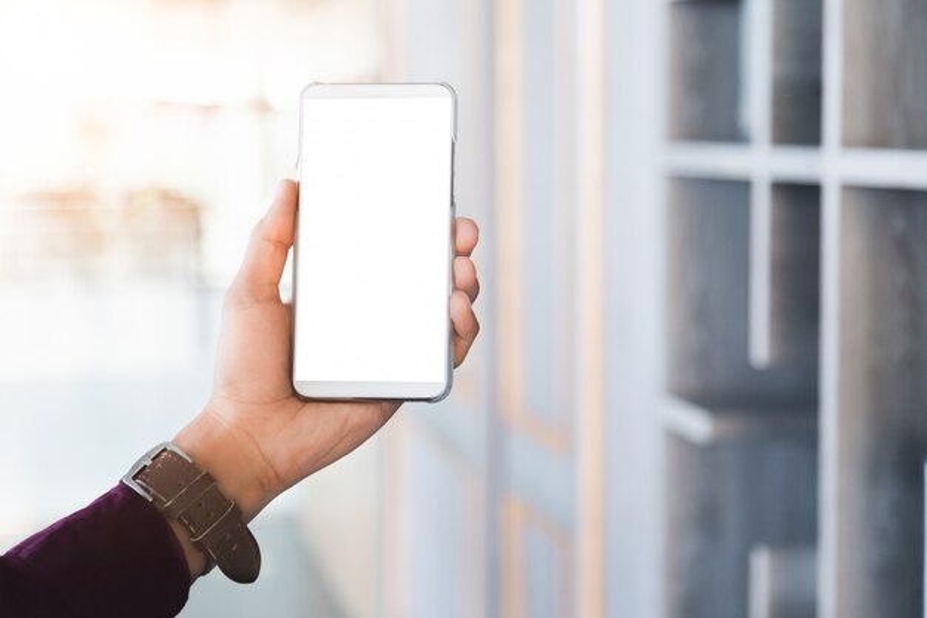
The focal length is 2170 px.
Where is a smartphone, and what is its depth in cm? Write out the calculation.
Pixel: (375, 242)
Edges: (369, 399), (378, 85)
Apparent span = √((378 - 369)² + (399 - 85)²) = 314 px
Actual span ≈ 15.6 cm
Depth = focal length · actual span / apparent span = 2170 · 15.6 / 314 = 107.8 cm
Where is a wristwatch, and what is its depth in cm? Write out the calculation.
Pixel: (197, 510)
Edges: (145, 454), (256, 578)
Apparent span = √((256 - 145)² + (578 - 454)²) = 166 px
Actual span ≈ 7.5 cm
Depth = focal length · actual span / apparent span = 2170 · 7.5 / 166 = 98.0 cm
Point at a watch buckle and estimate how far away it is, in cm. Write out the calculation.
Pixel: (145, 464)
Edges: (129, 486), (173, 445)
Apparent span = √((173 - 129)² + (486 - 445)²) = 60 px
Actual span ≈ 2.7 cm
Depth = focal length · actual span / apparent span = 2170 · 2.7 / 60 = 97.7 cm
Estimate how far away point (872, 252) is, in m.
1.07
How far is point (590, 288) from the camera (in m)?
1.41
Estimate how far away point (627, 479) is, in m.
1.36
